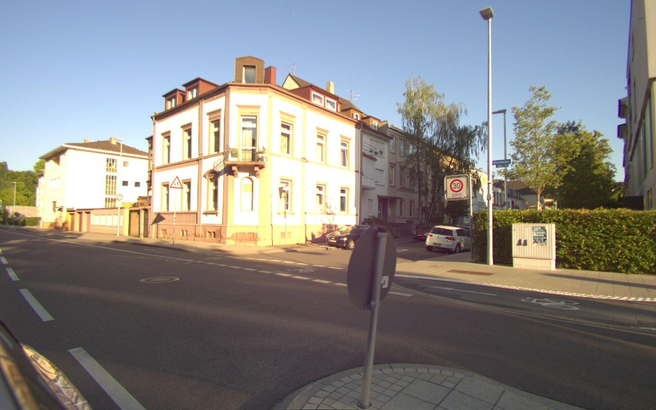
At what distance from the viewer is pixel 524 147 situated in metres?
13.0

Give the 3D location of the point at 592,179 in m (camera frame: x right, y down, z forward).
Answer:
(15.63, -1.35, 19.80)

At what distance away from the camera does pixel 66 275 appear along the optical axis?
8.59m

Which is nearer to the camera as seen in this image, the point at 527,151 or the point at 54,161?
the point at 527,151

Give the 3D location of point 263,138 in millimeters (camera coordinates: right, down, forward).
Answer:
(-3585, -3850, 20607)

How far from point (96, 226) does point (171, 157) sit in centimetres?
1743

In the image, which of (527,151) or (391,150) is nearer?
(527,151)

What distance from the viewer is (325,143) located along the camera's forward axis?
82.4 feet

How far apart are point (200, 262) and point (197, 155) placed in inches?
492

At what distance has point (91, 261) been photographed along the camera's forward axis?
1234 centimetres

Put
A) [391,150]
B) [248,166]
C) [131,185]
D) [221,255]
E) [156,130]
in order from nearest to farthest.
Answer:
[221,255], [248,166], [156,130], [391,150], [131,185]

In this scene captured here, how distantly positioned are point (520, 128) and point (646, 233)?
5668mm

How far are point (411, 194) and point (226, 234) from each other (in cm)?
2815

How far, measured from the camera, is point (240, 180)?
20520 mm

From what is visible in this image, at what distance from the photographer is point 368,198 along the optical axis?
115 ft

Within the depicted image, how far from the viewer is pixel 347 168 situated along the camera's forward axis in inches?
1068

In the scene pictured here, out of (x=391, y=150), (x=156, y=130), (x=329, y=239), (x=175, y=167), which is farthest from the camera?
(x=391, y=150)

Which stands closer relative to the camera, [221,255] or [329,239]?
[221,255]

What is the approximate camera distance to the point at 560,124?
1263cm

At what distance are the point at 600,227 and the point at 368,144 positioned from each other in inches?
1029

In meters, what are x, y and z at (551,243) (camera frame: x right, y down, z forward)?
(7.01, 1.17, 10.46)

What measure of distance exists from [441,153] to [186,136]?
25.8m

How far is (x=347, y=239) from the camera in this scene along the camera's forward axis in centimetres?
2100
